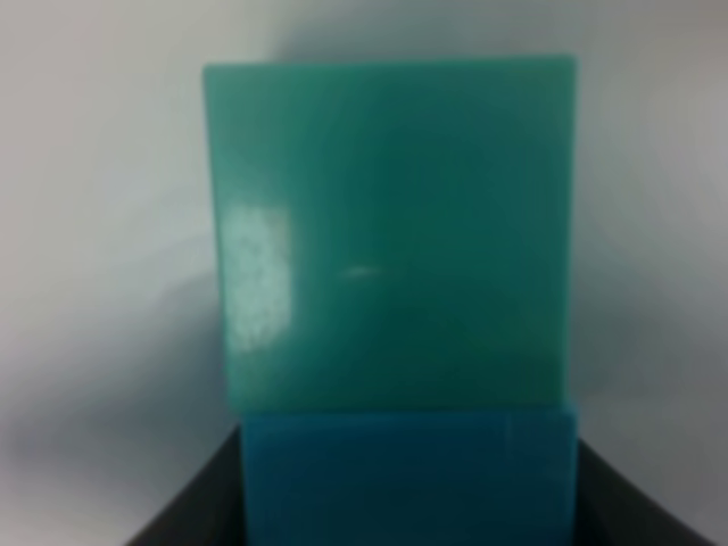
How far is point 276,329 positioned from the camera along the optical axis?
85 mm

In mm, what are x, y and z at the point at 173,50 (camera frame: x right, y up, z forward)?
(-31, 36, 114)

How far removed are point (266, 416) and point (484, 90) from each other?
0.153 ft

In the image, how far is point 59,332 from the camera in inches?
4.73

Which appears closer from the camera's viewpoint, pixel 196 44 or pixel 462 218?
pixel 462 218

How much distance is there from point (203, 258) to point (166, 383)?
0.023m

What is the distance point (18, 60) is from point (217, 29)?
32mm

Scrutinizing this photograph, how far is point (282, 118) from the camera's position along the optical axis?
0.080 m

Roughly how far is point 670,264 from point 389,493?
6.8 centimetres

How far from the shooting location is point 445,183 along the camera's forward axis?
8.2 cm

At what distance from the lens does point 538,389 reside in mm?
88

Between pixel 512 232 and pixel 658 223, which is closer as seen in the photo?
pixel 512 232

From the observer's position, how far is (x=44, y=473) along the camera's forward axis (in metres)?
0.124

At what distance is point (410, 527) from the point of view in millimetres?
89

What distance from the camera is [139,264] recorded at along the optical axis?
4.68 inches

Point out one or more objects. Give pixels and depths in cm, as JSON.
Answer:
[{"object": "sky-blue cube", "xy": [408, 479], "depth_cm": 8.8}, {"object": "teal-green scattered cube", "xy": [387, 233], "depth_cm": 8.3}]

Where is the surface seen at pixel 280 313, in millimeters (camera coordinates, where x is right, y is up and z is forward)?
(-11, -5, 85)
